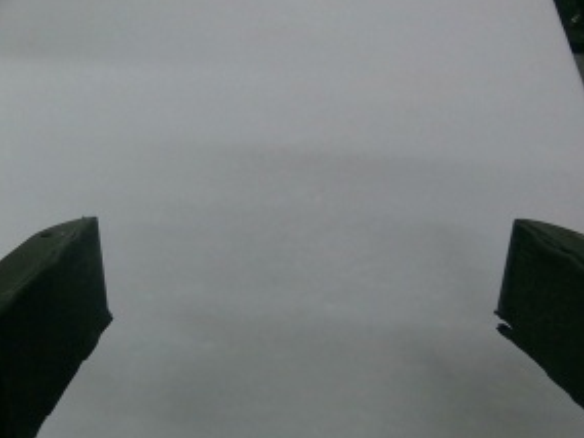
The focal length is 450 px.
Camera distance of the surface at (314, 220)? Report lengths in cm. Answer: I'd say 14.3 cm.
the depth at the surface at (490, 375)? Report lengths in cm. Answer: 12.1 cm.
How far away does the surface at (517, 215) sit from the point where this was shot? Report lengths in cm. Answer: 14.5 cm or so.
Distance from camera: which is greater, the surface at (515, 355) or the surface at (203, 74)? Answer: The surface at (203, 74) is further away.
